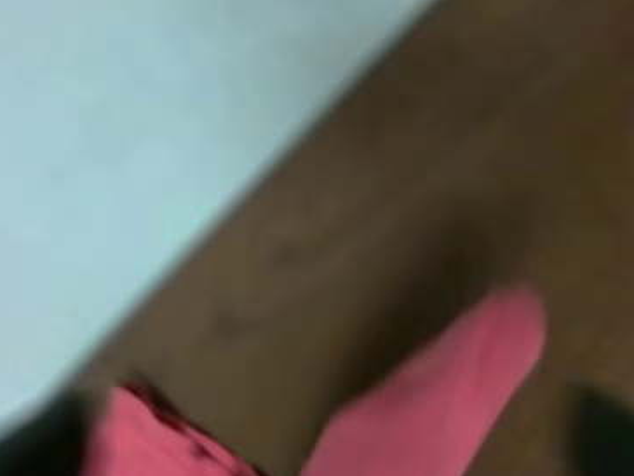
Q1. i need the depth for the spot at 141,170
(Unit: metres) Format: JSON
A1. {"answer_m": 0.399}

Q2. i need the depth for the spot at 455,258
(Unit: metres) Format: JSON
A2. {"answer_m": 0.389}

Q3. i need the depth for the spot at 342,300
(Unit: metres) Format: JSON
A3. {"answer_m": 0.419}

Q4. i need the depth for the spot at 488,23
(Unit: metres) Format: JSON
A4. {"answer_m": 0.429}

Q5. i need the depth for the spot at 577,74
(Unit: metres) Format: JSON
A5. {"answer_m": 0.387}

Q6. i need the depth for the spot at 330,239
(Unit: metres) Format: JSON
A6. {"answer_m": 0.439}

